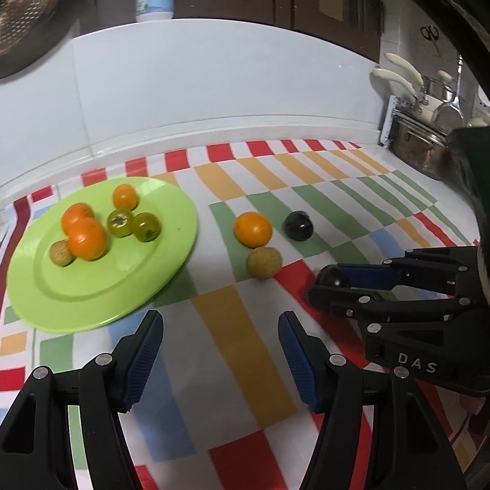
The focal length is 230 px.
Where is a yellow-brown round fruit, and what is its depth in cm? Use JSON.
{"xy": [264, 262], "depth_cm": 17.7}
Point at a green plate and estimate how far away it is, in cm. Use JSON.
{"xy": [83, 295], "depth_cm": 17.1}
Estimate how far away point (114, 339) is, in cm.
15.0
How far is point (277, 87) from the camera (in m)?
0.331
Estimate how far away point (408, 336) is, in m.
0.080
